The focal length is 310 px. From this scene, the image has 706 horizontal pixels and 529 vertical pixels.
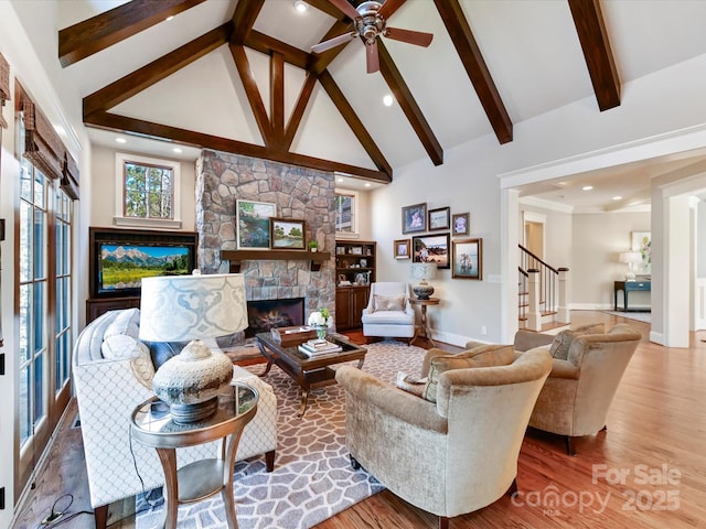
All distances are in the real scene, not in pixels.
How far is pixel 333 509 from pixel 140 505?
42.9 inches

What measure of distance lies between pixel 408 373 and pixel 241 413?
2759mm

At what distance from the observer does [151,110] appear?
4301 millimetres

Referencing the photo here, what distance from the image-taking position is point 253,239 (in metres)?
5.07

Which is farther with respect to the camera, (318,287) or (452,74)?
(318,287)

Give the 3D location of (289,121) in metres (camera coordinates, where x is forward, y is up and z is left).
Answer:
(5.35, 2.44, 1.08)

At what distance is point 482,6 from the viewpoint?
3.52m

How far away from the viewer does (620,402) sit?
9.77ft

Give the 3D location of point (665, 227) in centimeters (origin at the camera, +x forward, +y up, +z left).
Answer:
(491, 58, -491)

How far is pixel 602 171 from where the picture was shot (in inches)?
145

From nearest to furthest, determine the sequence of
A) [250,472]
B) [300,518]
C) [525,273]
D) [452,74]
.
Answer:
[300,518] < [250,472] < [452,74] < [525,273]

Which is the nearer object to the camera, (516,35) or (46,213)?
(46,213)

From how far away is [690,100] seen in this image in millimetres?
3033

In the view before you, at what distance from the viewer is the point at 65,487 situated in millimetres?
1904

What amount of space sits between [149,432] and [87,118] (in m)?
4.27

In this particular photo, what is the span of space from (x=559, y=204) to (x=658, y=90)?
4.72m

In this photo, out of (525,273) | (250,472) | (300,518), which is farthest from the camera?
(525,273)

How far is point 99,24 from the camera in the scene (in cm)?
282

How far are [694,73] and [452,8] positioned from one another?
245 centimetres

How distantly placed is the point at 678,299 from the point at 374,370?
4938 mm

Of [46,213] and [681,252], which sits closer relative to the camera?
[46,213]

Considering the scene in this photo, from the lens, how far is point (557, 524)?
1623mm

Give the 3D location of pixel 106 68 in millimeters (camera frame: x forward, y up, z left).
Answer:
(3607, 2258, 2843)
